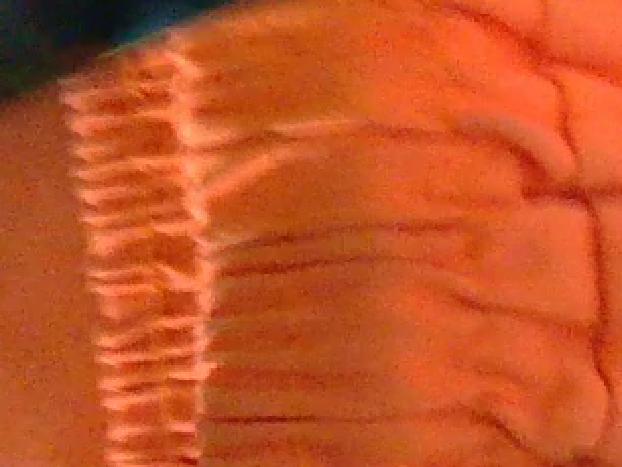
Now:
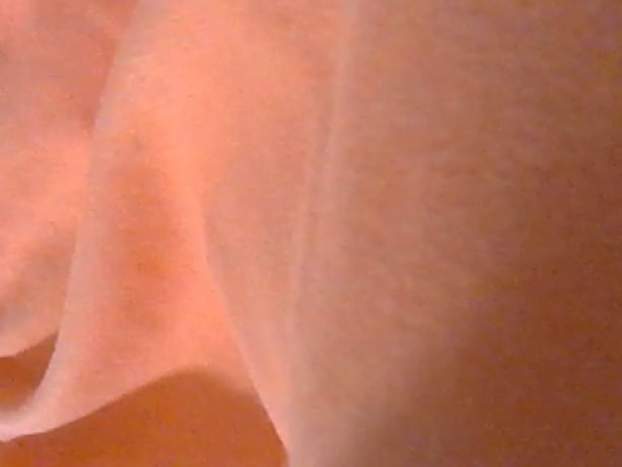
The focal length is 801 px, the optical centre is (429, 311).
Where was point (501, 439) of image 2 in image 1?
out of view
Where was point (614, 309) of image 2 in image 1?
out of view
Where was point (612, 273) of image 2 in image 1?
out of view
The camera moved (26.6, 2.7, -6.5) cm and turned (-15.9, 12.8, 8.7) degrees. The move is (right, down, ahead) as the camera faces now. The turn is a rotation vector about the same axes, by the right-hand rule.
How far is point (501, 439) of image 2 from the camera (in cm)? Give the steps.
Same point in image 1: out of view, so can't triangulate
Estimated depth ≈ 7.8 cm
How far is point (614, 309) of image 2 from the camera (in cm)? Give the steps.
Same point in image 1: out of view, so can't triangulate
Estimated depth ≈ 7.7 cm
